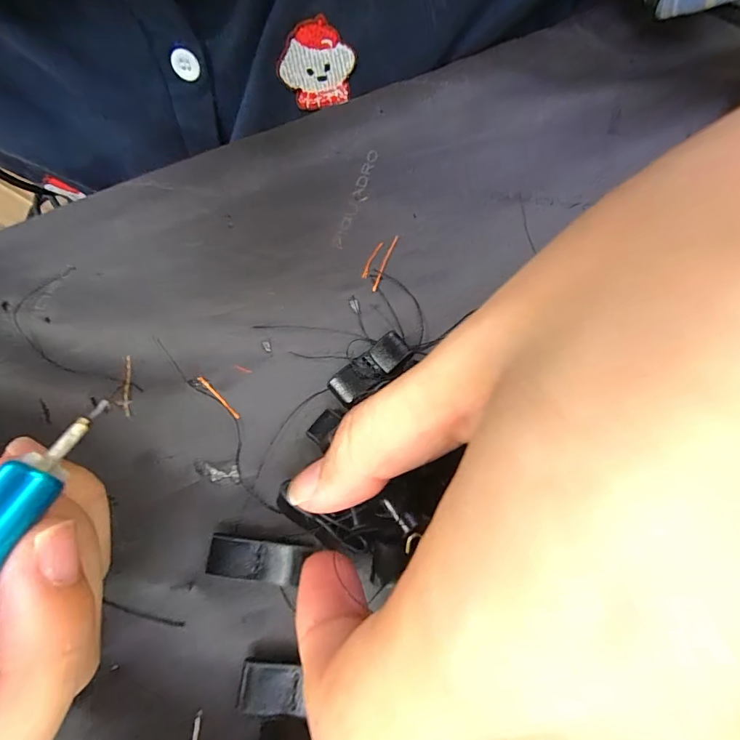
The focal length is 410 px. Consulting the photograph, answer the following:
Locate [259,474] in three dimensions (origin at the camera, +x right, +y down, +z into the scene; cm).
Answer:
(-3.3, 3.1, 12.2)

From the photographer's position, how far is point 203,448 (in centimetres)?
12.6

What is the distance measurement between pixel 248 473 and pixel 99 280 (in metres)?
0.093

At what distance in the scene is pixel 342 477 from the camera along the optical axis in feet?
0.284

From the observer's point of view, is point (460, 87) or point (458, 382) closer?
point (458, 382)

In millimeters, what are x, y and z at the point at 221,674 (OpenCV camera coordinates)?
(-38, 77, 104)

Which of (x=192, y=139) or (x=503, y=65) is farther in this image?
(x=192, y=139)

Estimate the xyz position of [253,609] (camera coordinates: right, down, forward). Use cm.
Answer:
(-3.1, 6.4, 11.0)

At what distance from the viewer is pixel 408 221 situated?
0.518 feet

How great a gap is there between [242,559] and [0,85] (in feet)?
0.713

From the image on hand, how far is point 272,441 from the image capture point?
125 millimetres

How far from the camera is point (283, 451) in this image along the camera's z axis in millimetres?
124

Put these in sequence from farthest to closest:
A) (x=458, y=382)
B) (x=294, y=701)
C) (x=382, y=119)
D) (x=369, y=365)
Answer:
(x=382, y=119), (x=369, y=365), (x=294, y=701), (x=458, y=382)

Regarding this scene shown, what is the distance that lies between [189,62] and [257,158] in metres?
0.070

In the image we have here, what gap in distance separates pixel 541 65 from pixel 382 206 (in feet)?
0.349

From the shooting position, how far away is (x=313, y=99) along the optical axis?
0.622ft

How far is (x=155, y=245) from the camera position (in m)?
0.155

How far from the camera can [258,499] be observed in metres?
0.120

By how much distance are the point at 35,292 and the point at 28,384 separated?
0.036 metres

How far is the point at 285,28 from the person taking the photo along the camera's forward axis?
16.6cm

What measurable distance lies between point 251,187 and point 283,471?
0.111 metres

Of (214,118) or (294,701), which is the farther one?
(214,118)

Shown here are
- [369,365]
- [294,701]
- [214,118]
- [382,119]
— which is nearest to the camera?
[294,701]
